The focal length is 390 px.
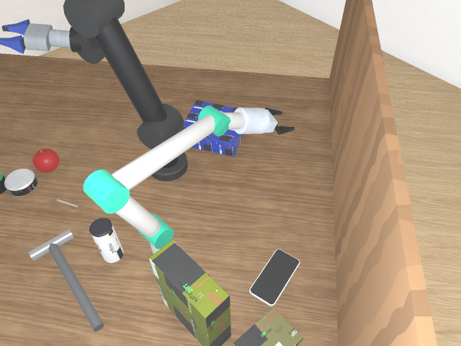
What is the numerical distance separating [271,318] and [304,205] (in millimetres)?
350

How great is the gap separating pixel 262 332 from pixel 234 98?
2.788ft

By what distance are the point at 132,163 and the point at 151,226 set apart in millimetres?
151

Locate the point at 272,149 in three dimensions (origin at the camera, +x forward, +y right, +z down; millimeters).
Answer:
(1269, 136, -75)

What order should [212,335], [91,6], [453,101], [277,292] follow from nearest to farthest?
1. [212,335]
2. [91,6]
3. [277,292]
4. [453,101]

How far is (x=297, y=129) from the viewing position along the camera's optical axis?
1.33 meters

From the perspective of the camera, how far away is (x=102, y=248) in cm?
95.0

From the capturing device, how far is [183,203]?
113.2cm

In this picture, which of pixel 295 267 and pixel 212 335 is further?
pixel 295 267

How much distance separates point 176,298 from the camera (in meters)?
0.79

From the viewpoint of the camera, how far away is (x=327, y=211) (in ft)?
3.63

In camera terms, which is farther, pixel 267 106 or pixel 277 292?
pixel 267 106

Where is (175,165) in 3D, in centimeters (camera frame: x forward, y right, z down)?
(118.2, -16.5, -2.3)

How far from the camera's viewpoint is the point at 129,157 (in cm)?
125.3

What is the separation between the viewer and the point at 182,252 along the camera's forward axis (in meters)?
0.78

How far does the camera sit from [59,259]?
991 millimetres

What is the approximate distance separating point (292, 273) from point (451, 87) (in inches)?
95.43

